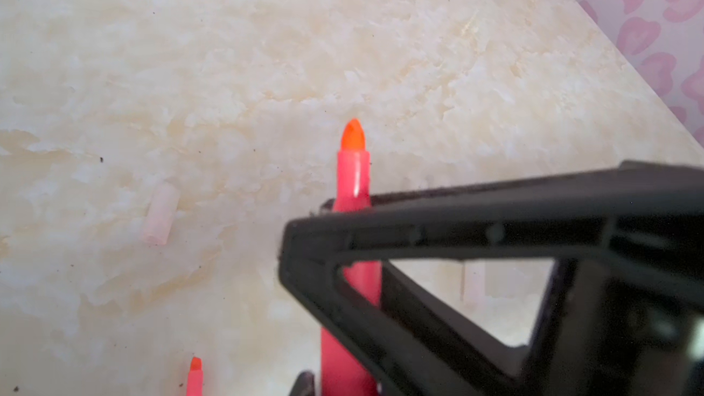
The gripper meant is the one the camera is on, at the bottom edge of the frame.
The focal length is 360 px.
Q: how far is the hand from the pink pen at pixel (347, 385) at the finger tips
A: 1.2 cm
